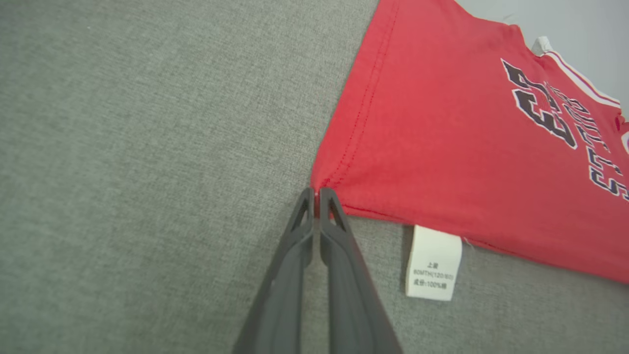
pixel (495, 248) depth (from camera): 126 mm
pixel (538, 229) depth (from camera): 138 mm
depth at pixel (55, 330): 69 mm
